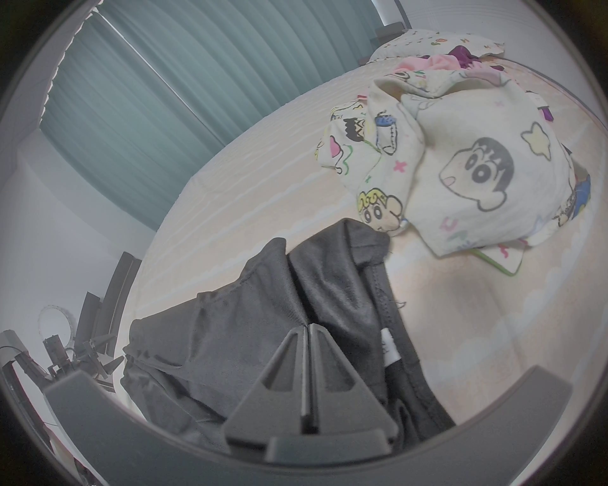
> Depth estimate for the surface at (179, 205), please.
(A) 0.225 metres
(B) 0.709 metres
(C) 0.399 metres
B
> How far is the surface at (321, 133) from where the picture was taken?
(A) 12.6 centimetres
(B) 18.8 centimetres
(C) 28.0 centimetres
C
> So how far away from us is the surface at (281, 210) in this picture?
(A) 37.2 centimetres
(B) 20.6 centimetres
B
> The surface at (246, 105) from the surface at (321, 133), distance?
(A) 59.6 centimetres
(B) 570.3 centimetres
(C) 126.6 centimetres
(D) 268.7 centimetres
C
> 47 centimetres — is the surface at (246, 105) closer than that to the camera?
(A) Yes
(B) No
B
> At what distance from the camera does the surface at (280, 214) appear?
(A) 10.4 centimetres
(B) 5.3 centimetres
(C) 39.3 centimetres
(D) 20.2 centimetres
D
